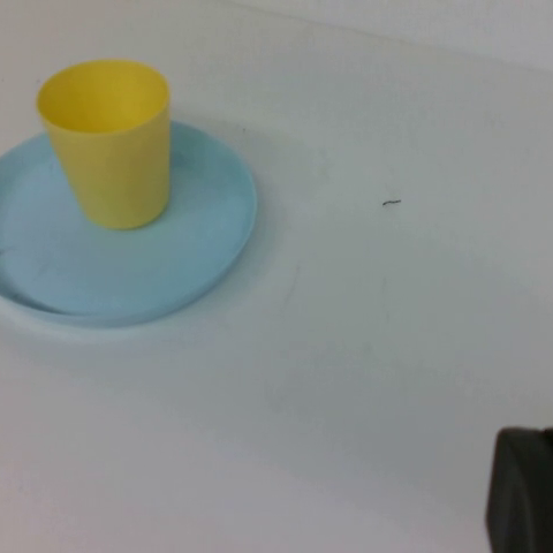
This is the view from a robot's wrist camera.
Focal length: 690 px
Looking at the cup located at (113, 143), how wide is it?
(a) 4.2 cm (b) 11.3 cm (c) 6.9 cm (d) 18.6 cm

(c) 6.9 cm

how long the cup located at (113, 143) in real life
(a) 1.1 cm (b) 4.9 cm (c) 10.1 cm (d) 2.3 cm

(c) 10.1 cm

Measure how far the plate located at (179, 259) and the cup located at (113, 143) are from each other.
(a) 6.0 cm (b) 18.2 cm (c) 12.6 cm (d) 8.7 cm

(d) 8.7 cm

